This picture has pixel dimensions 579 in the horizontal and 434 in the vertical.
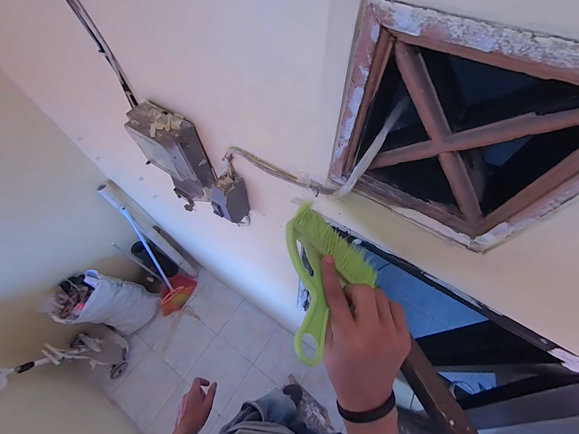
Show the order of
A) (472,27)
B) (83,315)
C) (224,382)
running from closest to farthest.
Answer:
(472,27), (83,315), (224,382)

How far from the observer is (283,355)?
85.09 inches

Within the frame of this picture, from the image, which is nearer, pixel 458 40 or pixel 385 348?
pixel 458 40

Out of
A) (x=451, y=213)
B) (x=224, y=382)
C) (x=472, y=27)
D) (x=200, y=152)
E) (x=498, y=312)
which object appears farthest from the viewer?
(x=224, y=382)

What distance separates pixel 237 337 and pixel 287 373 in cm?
59.1

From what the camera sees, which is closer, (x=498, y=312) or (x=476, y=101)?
(x=476, y=101)

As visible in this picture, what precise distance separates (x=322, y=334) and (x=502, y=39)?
263 mm

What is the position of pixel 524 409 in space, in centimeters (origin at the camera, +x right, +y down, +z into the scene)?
(42.4, 34.7, 43.8)

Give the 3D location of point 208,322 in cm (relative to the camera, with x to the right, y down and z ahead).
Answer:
(-79.8, 104.4, 240.1)

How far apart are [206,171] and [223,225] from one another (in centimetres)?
184.9

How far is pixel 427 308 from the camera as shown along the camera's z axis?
7.181 ft

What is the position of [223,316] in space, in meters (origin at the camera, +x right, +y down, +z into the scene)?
(-0.652, 0.996, 2.418)

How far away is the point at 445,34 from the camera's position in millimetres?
166

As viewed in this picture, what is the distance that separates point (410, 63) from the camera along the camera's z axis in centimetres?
20.1

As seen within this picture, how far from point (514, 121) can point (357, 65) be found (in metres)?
0.132

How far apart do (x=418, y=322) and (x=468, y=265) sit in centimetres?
225.1

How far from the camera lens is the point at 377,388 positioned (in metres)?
0.246

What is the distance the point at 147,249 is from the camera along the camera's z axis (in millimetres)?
2133

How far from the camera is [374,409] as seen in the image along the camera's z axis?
9.75 inches

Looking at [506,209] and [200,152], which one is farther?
[200,152]

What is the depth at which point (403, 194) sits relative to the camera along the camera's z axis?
0.992ft

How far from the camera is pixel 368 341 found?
9.13 inches

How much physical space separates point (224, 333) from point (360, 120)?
8.370ft
